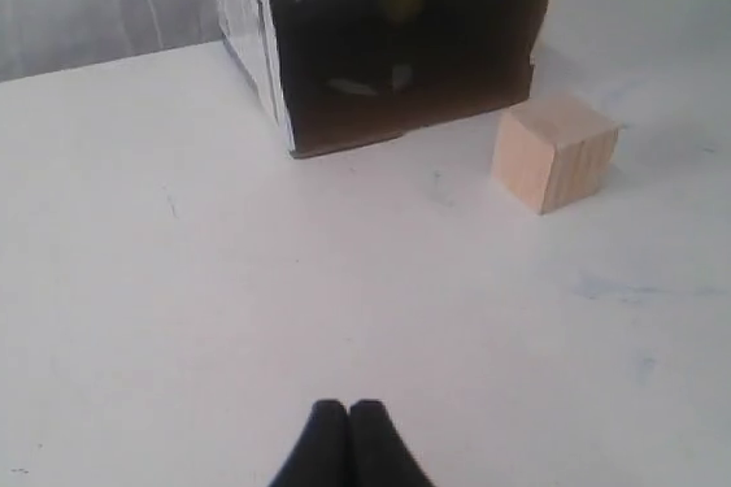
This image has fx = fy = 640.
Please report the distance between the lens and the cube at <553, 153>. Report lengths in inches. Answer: approx. 17.7 in
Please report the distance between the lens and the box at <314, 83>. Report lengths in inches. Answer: approx. 20.5 in
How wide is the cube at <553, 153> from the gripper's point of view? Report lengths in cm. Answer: approx. 8.9 cm
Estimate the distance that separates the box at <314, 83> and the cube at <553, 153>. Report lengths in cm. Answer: approx. 19.7 cm
